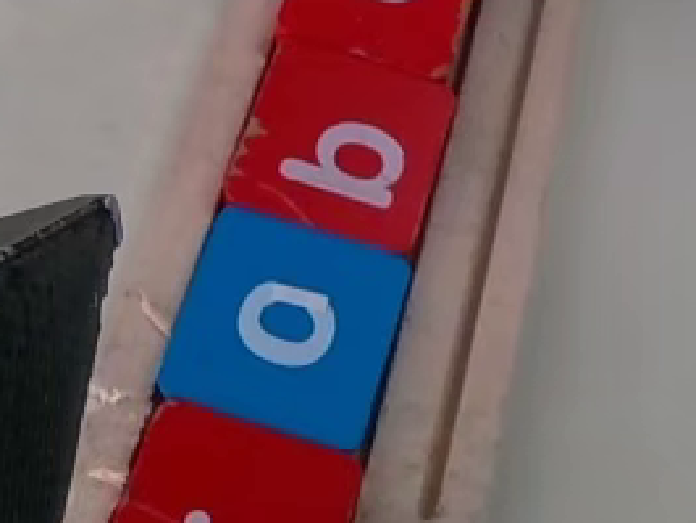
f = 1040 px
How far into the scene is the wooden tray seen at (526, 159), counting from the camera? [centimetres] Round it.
17 centimetres.
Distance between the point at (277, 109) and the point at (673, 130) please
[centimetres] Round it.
7 centimetres.
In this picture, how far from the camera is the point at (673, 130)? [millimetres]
175 millimetres.
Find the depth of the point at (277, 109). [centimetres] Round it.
16 centimetres.
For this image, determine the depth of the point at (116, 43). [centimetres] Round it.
17 centimetres.
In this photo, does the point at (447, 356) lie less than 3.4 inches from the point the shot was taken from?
Nope.
